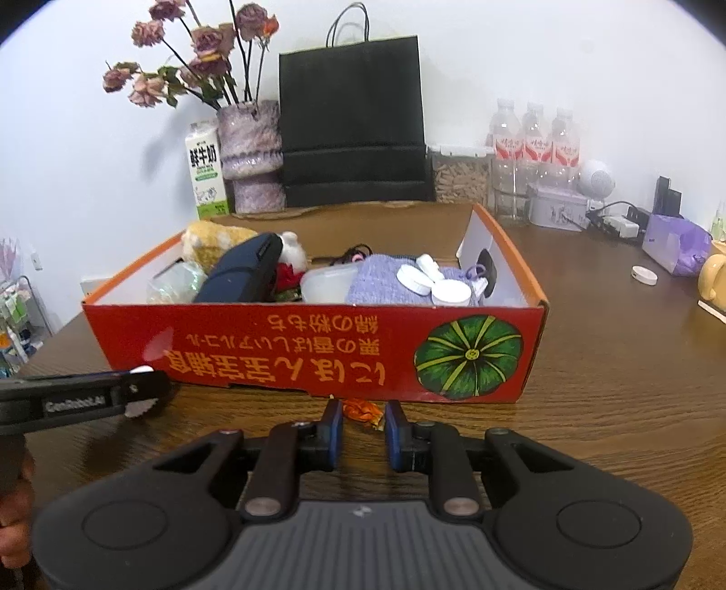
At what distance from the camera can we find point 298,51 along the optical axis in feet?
1.46

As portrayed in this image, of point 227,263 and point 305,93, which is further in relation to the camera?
point 305,93

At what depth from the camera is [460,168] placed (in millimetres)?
515

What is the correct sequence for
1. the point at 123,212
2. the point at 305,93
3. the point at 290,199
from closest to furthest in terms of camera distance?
1. the point at 305,93
2. the point at 290,199
3. the point at 123,212

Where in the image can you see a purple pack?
(676,245)

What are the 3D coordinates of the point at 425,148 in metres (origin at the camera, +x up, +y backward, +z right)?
(0.303, -0.506, 0.104)

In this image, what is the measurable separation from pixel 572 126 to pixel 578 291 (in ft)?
1.43

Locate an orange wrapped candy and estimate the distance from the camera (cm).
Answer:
(363, 411), 19.3 cm

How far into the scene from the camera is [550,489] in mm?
56

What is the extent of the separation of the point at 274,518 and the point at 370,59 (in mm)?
615

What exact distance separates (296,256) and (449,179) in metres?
0.34

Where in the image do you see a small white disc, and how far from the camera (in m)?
(644, 275), 0.327 m

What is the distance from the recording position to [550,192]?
19.02 inches

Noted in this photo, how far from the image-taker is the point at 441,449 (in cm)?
8.1

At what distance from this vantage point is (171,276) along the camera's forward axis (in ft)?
0.86

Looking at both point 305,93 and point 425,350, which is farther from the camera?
point 305,93

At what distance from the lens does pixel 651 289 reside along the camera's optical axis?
0.31m

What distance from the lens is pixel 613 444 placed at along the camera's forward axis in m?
0.15

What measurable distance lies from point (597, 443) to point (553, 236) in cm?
41.0

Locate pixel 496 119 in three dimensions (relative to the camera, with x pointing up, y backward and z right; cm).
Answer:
(39.7, -52.0, 25.2)

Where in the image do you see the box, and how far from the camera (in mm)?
[295, 345], 184 mm
